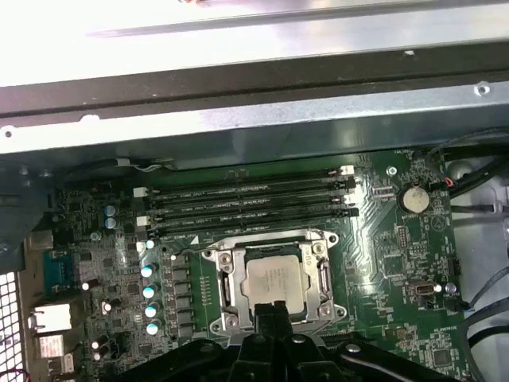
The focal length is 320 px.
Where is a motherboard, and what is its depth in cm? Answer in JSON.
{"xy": [170, 255], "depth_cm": 23.4}
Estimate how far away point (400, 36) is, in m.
0.272
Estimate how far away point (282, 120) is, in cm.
9.0
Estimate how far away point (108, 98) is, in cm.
8.7
